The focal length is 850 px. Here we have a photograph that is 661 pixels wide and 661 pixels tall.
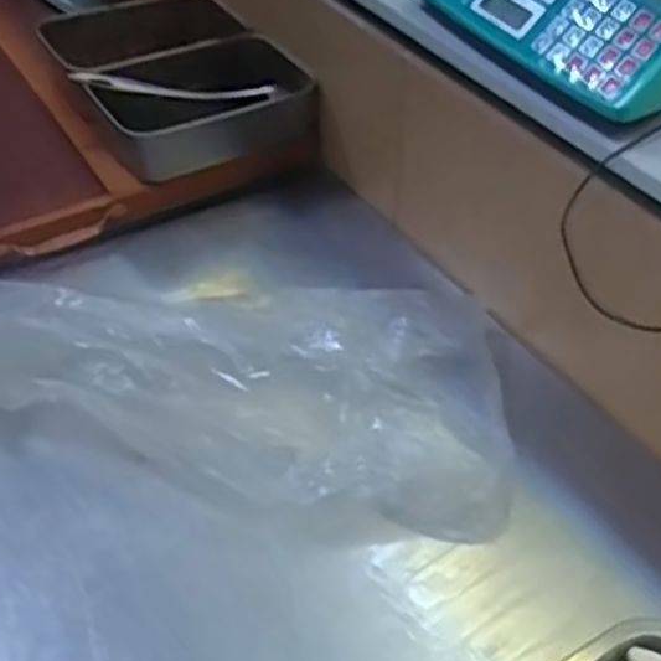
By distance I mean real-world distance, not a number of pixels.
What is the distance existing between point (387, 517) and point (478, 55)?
0.392m

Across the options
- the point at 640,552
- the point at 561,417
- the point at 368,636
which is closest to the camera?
the point at 368,636

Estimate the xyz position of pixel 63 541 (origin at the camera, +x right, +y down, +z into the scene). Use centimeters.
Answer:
(-19.5, 15.5, 64.8)

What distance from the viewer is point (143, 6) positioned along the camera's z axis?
104.9 centimetres

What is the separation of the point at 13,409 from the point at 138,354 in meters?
0.106

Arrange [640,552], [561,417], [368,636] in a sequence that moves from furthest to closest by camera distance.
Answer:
[561,417] → [640,552] → [368,636]

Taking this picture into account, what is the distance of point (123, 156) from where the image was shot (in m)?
1.056

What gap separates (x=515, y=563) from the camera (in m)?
0.611

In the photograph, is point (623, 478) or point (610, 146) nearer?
point (610, 146)

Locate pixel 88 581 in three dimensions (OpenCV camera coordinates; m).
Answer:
(-0.171, 0.179, 0.626)

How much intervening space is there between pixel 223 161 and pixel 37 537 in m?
0.442

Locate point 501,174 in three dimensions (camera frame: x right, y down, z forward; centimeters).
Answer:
(15.1, -13.8, 73.9)

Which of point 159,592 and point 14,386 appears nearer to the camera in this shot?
point 159,592

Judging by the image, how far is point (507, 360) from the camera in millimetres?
758

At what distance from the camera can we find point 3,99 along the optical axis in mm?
1300

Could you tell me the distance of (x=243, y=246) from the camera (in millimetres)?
962

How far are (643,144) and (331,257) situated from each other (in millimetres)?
452

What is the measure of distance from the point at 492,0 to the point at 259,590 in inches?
19.44

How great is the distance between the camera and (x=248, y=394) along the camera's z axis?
0.670 metres

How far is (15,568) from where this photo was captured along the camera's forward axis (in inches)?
24.76

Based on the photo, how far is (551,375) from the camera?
2.575 ft

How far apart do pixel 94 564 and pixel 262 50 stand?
0.617m
